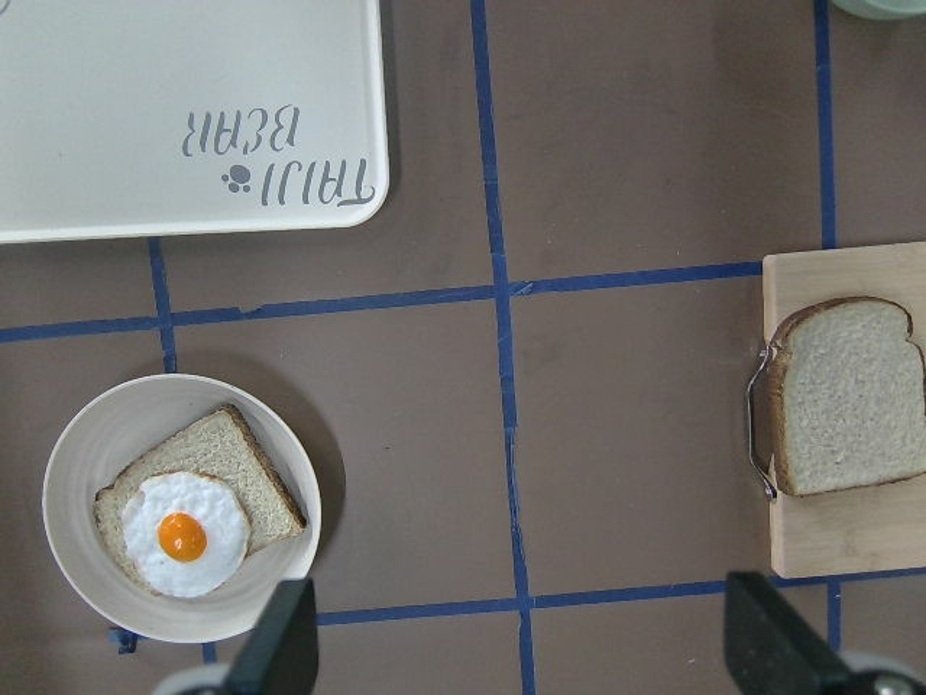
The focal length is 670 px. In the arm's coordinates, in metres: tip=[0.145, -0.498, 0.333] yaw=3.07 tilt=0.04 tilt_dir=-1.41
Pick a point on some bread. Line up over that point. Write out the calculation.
Bread: pixel (847, 362)
Going straight down, the gripper lands at: (488, 400)
Offset right in the image ≈ 0.249 m
Offset up in the image ≈ 0.027 m
Image right, in the arm's axes = (cos(yaw), sin(yaw)) = (cos(3.07), sin(3.07)) = (-0.997, 0.072)
Image up, in the arm's axes = (-sin(yaw), cos(yaw)) = (-0.072, -0.997)
Move = offset right × image right + offset up × image up = 0.249 × (-0.997, 0.072) + 0.027 × (-0.072, -0.997) = (-0.250, -0.009) m
Target = tip + move = (0.145, -0.498) + (-0.250, -0.009) = (-0.105, -0.507) m
Length of the move = √((-0.250)² + (-0.009)²) = 0.250 m
Lined up before moving (within 0.02 m)? 0.250 ≥ 0.02, so no
